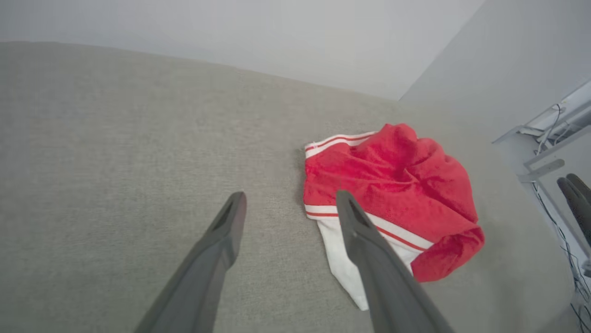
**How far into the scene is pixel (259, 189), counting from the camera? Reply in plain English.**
The distance between the lens and pixel (259, 189) is 26.5 centimetres.

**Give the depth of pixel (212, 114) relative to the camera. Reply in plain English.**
The image puts pixel (212, 114) at a depth of 30.9 centimetres.

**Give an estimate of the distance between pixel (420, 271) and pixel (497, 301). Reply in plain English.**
A string stretched from pixel (420, 271) to pixel (497, 301) would measure 17.7 centimetres.

